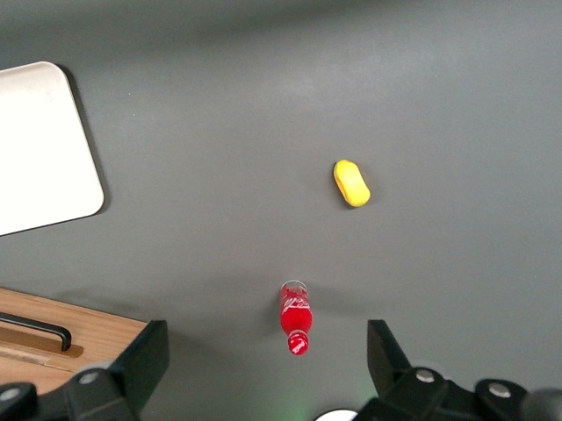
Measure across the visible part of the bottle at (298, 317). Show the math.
Actual span ≈ 5.2 cm
Edge pixels: (279, 317), (313, 317)
Span in pixels = 313 − 279 = 34 px
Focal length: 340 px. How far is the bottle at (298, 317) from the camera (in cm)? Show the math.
Distance from the camera = focal length × actual span / span in pixels = 340 × 5.2 / 34 = 52.0 cm
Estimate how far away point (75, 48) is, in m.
0.565
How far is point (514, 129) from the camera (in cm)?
61.3
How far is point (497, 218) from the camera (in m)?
0.639
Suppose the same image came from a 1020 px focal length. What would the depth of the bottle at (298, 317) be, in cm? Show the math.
Distance from the camera = focal length × actual span / span in pixels = 1020 × 5.2 / 34 = 156.0 cm
